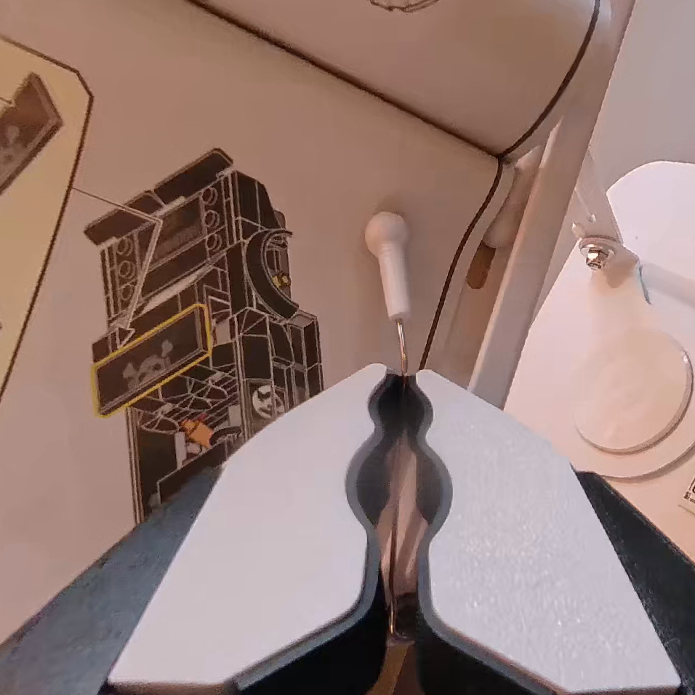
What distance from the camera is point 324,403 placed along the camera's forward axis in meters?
0.112

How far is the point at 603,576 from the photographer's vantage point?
0.231 feet

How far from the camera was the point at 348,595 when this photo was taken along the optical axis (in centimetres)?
7.0

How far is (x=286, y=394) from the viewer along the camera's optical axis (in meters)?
0.136

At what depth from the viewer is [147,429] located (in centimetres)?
13.0

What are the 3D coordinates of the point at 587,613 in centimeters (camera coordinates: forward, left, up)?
(6.6, -2.9, -3.3)

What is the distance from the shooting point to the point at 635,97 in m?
0.344

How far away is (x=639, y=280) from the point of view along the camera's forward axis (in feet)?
0.946

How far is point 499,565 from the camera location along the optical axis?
0.073 metres

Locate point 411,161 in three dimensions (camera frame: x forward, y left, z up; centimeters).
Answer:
(13.8, -1.5, 4.1)

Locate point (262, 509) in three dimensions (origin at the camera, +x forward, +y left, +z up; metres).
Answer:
(0.085, 0.012, -0.025)

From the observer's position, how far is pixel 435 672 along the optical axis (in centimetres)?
6.7
